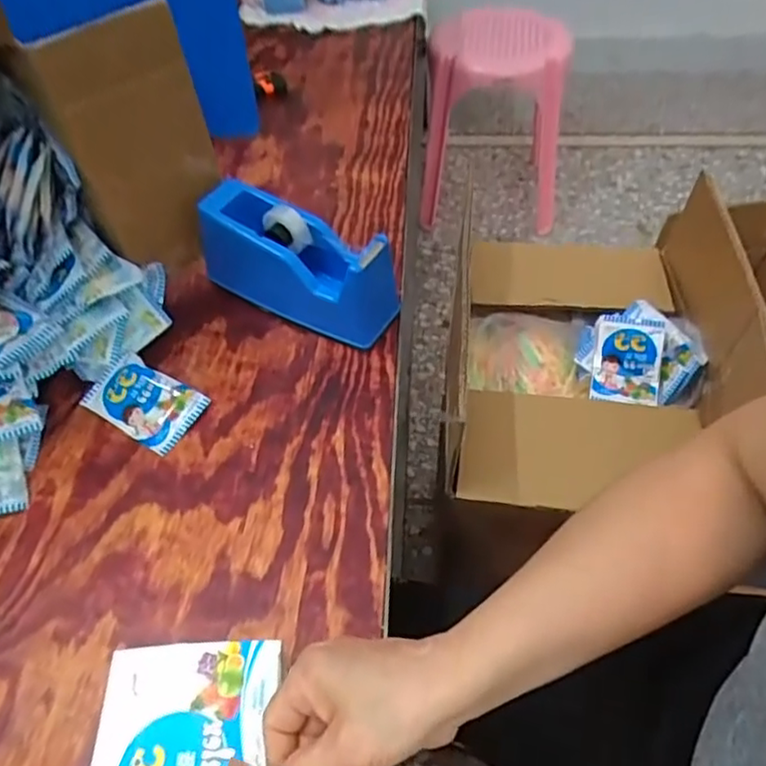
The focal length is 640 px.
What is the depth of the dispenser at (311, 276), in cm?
64.8
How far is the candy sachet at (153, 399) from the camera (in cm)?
58.5
